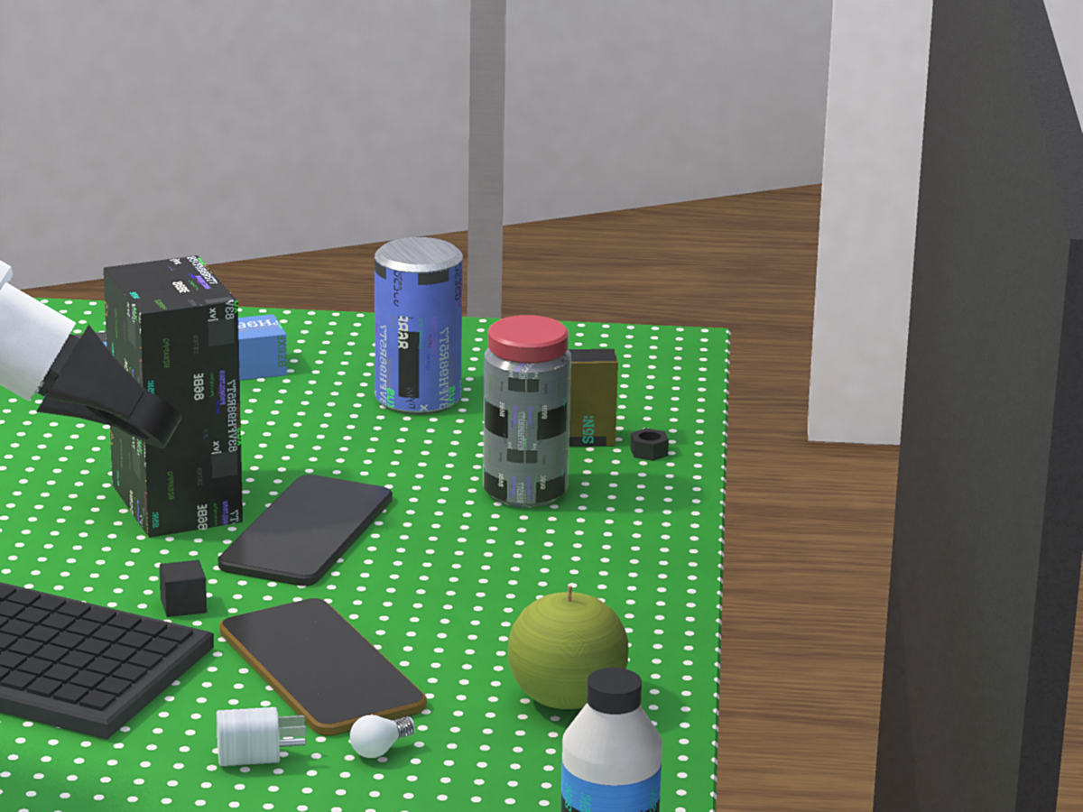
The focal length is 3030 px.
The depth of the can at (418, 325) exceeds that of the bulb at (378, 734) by 0.45m.
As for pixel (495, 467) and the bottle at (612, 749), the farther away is pixel (495, 467).
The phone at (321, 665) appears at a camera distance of 1.92m.
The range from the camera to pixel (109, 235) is 4.90m.
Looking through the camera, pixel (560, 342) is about 2.11m away.
